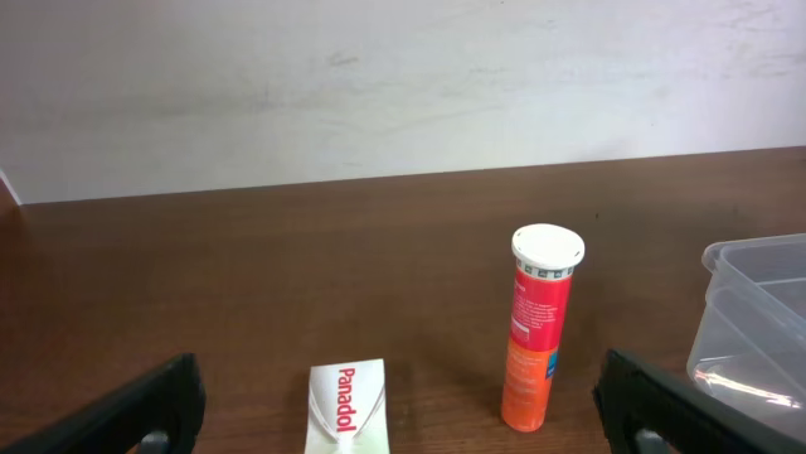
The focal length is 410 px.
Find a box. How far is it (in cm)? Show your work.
Position in the image: (345, 385)
Edge pixels: (309, 406), (384, 406)
Size in the image = 384 - 309 = 75 px
Actual size ≈ 4.7 cm
Depth = focal length * actual size / size in the image = 410 * 4.7 / 75 = 25.7 cm
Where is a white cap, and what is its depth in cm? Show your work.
Position in the image: (547, 246)
Edge pixels: (513, 246), (583, 246)
Size in the image = 583 - 513 = 70 px
Actual size ≈ 3.4 cm
Depth = focal length * actual size / size in the image = 410 * 3.4 / 70 = 19.9 cm
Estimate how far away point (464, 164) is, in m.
0.63
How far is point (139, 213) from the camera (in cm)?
56.2
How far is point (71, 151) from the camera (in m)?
0.58
